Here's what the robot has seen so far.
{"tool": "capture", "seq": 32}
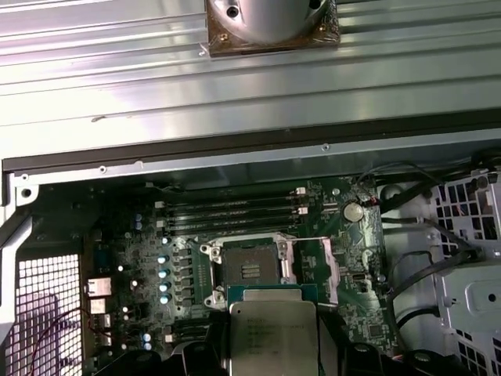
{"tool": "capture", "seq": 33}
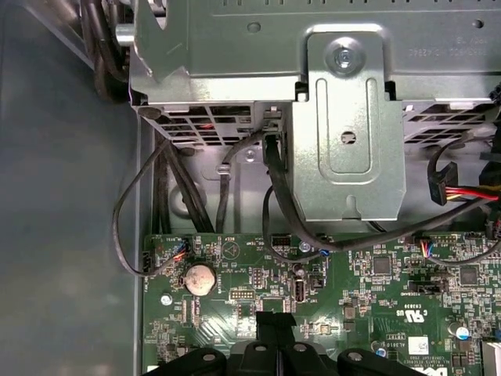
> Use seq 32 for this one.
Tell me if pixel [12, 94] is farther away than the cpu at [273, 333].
yep
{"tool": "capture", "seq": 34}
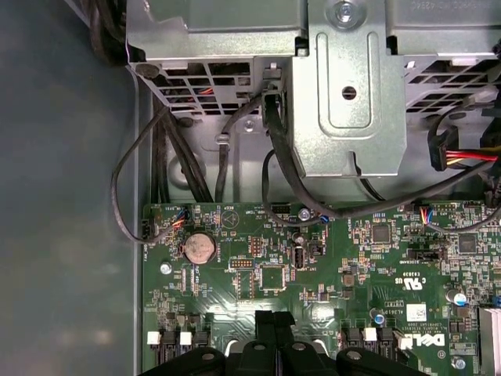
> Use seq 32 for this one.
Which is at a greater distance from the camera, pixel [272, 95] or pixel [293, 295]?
pixel [272, 95]
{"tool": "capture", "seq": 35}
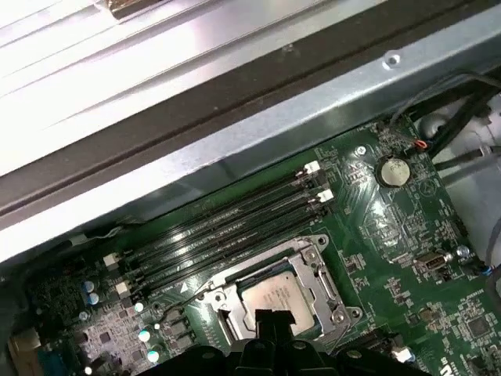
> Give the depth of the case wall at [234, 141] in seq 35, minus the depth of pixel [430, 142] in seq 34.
-4.0 inches
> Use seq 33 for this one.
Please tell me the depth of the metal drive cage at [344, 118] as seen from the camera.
5.3 inches
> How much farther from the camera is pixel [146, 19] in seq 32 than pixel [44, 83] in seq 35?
5.4 inches
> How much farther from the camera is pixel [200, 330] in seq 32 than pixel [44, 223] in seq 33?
7.8 inches
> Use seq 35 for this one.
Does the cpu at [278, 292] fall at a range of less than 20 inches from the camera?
yep
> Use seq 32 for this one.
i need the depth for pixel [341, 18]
15.0 inches
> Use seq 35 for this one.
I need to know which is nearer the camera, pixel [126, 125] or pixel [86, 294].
pixel [126, 125]
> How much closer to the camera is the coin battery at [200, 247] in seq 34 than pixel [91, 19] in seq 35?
1.8 inches
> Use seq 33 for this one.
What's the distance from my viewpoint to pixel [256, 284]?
8.3 inches
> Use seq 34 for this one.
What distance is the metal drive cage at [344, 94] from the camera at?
5.2 inches
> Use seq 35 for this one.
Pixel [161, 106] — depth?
2.8 inches
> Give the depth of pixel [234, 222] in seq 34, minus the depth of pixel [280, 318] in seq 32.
2.5 inches
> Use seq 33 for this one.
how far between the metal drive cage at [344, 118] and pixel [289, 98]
1.0 inches
